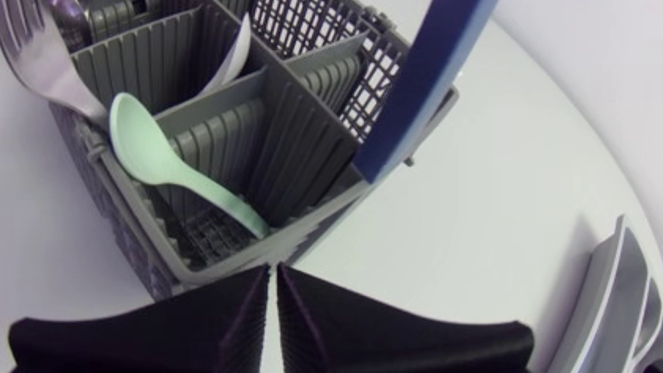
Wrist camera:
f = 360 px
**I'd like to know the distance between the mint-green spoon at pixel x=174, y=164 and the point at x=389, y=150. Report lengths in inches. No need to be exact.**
Best guess: 3 inches.

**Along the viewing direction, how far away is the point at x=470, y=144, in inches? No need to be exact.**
The depth is 14 inches.

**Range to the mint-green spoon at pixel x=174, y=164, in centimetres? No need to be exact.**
That's 12 centimetres.

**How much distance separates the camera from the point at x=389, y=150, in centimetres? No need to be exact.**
About 11 centimetres.

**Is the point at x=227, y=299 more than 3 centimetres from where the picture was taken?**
Yes.

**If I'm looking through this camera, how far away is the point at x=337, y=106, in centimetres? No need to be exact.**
Roughly 21 centimetres from the viewpoint.

